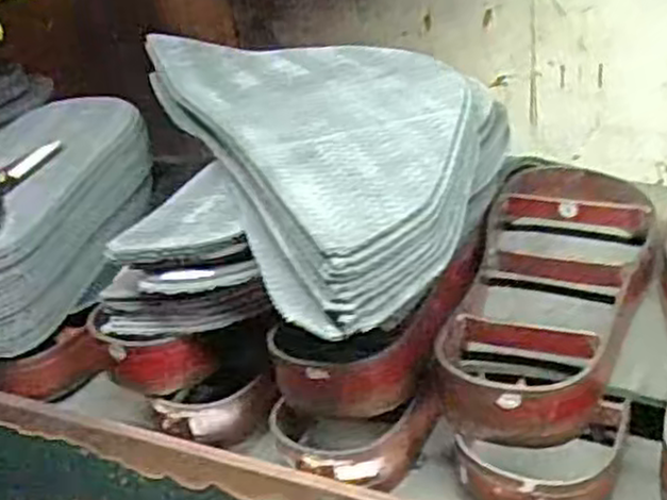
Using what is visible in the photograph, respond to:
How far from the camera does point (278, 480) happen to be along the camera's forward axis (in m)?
0.460

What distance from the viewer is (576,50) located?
1484 mm

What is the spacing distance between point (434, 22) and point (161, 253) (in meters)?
1.241

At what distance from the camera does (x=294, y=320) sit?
1.178 feet

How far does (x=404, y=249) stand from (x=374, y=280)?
2.3cm

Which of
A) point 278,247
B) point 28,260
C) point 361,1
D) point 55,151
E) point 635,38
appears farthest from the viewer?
point 361,1

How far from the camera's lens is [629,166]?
1532mm

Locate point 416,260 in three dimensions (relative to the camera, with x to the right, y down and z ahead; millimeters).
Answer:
(40, 5, 385)

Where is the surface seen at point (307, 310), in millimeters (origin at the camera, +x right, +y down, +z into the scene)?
(-12, 28, 368)

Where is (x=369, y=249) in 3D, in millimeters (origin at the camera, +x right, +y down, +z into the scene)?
(17, 0, 366)

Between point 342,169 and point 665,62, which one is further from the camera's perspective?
point 665,62

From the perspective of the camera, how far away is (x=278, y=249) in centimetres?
40.7

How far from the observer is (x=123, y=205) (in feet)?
2.162

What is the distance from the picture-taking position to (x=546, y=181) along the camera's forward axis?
605 mm

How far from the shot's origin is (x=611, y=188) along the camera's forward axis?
58.2 cm

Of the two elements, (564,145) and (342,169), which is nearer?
(342,169)

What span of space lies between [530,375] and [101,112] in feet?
1.539

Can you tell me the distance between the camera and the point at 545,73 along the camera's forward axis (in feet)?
4.978

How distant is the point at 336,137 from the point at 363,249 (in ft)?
0.341

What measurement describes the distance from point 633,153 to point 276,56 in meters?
1.100

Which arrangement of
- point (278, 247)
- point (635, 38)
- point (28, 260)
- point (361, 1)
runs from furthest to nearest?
point (361, 1) > point (635, 38) > point (28, 260) > point (278, 247)

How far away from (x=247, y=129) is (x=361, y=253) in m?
0.140

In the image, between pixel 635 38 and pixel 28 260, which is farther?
pixel 635 38
